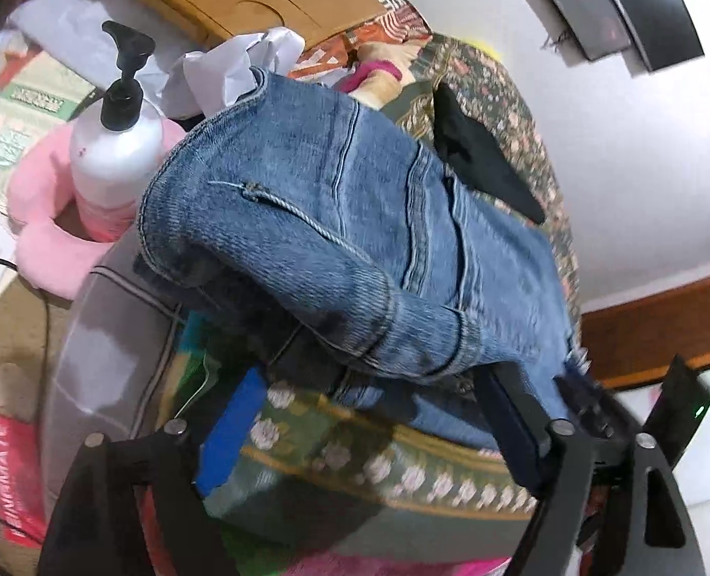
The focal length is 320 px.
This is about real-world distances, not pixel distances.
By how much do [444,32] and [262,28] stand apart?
1359 mm

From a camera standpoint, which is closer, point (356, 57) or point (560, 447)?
point (560, 447)

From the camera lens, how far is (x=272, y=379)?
109 millimetres

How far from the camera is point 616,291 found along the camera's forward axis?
1.97 meters

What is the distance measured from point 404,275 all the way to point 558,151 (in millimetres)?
1825

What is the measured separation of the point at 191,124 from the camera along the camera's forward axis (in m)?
0.26

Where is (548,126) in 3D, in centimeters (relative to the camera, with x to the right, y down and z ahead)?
(102.2, -86.1, 129.2)

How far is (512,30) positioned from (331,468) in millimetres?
1694

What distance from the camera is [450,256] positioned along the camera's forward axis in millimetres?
156

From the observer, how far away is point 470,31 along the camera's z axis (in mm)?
1046

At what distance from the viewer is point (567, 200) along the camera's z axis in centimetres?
159.0

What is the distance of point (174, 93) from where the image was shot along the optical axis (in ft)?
0.79

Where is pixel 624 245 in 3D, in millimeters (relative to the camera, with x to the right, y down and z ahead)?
(1898, -292, 1618)

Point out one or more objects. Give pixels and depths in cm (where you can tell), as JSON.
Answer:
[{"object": "pink cushion", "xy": [46, 252]}, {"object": "white pump bottle", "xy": [113, 154], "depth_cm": 13.4}]

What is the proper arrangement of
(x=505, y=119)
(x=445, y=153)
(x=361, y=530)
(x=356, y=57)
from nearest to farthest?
(x=361, y=530), (x=445, y=153), (x=356, y=57), (x=505, y=119)

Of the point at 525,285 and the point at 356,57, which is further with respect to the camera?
the point at 356,57

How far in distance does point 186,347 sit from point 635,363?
2606mm

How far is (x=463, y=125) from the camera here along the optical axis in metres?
0.43
